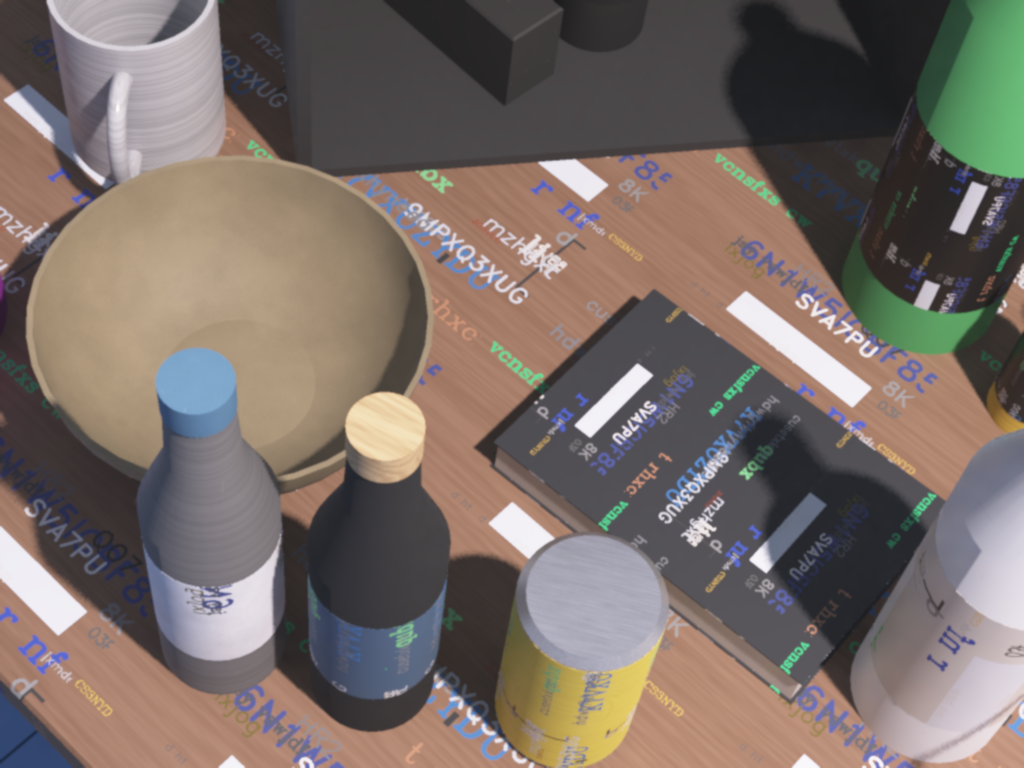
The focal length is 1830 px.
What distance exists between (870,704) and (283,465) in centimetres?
31.3

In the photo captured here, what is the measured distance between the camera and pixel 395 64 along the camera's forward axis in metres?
1.083

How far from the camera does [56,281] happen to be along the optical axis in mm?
922

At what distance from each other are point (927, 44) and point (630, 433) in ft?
0.997

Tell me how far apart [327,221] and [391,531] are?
11.33 inches

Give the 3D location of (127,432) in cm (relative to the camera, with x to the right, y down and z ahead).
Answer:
(-19.4, 2.5, 92.6)

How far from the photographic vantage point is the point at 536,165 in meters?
1.061

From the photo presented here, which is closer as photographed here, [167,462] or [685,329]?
[167,462]

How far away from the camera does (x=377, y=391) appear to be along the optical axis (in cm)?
94.1

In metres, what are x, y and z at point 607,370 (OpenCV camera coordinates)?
(0.050, -0.007, 0.959)

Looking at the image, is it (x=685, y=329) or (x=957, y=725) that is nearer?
(x=957, y=725)

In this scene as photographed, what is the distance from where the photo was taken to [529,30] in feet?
3.384

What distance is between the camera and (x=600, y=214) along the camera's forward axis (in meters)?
1.046

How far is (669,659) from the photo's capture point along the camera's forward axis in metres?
0.901

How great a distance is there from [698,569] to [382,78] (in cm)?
36.4

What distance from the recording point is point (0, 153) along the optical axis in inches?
40.66

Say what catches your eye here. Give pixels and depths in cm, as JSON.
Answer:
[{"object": "bottle", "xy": [377, 573], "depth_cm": 74.0}, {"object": "bowl", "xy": [237, 292], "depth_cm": 98.6}]
